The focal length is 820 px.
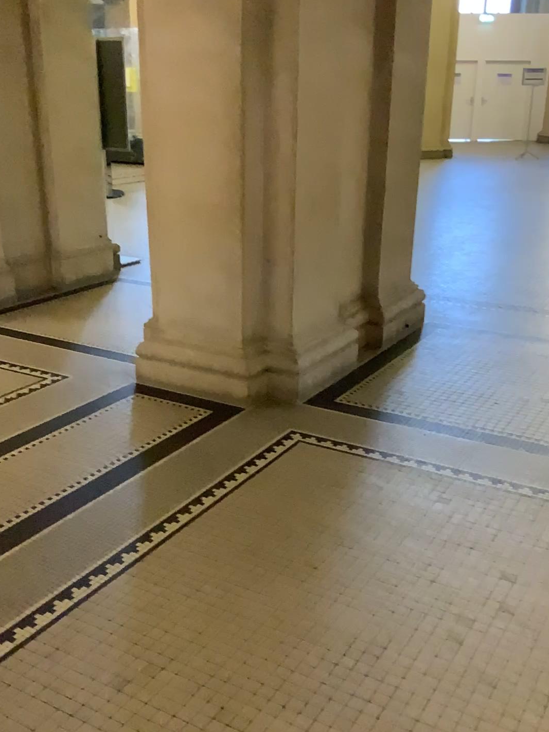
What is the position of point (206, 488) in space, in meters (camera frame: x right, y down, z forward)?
(-0.27, 0.49, 3.20)

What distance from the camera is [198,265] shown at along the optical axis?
4.09m

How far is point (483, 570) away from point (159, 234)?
2.40 meters

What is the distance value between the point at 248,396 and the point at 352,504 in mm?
1133

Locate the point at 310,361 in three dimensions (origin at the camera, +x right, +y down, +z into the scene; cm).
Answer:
(19, -2, 430)

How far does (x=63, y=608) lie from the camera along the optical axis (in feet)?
8.02

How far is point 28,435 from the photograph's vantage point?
12.0 ft

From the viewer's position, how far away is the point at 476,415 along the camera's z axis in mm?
3956

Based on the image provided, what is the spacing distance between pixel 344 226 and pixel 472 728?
9.50 feet

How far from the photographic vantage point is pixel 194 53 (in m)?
3.79

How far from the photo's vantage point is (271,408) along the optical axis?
13.2 ft

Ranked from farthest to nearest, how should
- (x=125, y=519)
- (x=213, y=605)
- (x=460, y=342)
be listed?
(x=460, y=342)
(x=125, y=519)
(x=213, y=605)

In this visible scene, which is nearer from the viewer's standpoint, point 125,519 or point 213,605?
point 213,605

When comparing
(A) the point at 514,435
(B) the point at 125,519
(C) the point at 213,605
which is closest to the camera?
(C) the point at 213,605

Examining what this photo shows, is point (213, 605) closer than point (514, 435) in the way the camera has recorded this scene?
Yes

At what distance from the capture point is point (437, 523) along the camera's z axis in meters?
2.97

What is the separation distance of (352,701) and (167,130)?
284 centimetres

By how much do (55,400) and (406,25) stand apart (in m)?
2.82

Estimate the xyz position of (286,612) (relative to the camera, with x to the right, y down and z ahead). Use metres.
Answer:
(0.04, 0.75, 2.45)

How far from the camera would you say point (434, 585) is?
2595mm

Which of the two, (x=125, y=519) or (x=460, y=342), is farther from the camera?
(x=460, y=342)

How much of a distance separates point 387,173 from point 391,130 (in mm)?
235

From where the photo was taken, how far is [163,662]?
2.22m
